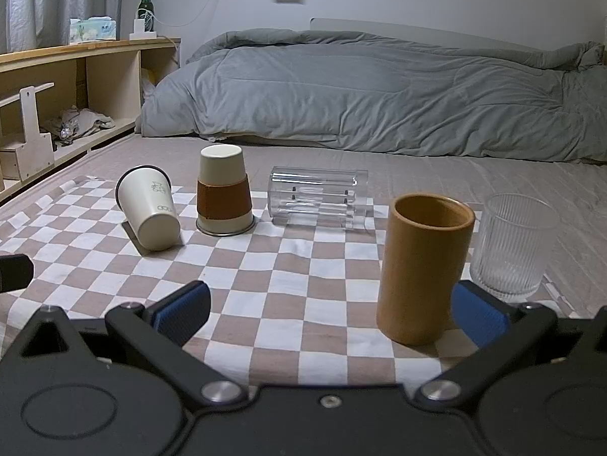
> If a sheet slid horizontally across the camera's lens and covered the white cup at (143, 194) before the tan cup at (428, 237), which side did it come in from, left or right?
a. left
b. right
a. left
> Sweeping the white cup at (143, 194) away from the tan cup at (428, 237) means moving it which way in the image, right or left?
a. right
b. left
b. left
